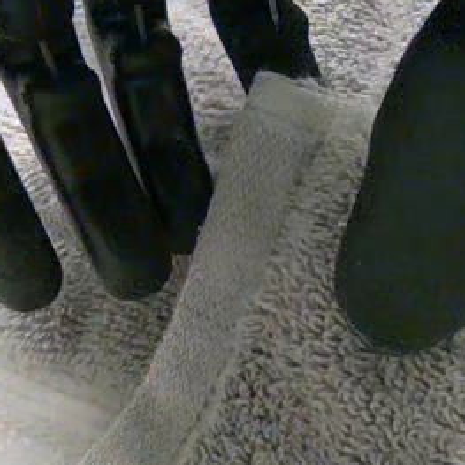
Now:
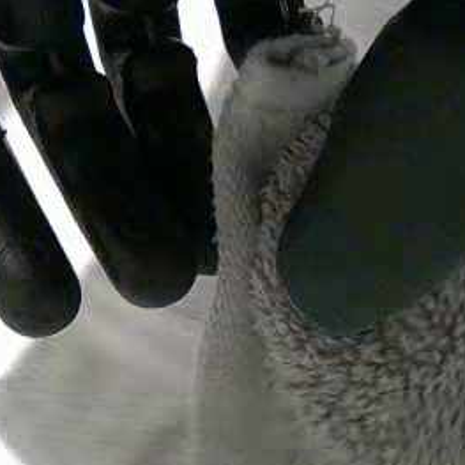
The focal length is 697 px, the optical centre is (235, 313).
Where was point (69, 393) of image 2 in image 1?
out of view
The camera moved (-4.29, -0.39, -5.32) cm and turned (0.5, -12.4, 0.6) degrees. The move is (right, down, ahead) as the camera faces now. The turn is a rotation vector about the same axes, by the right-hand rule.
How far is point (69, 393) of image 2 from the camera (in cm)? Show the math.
Match in image 1: out of view, so can't triangulate
Depth by eye ≈ 32.1 cm
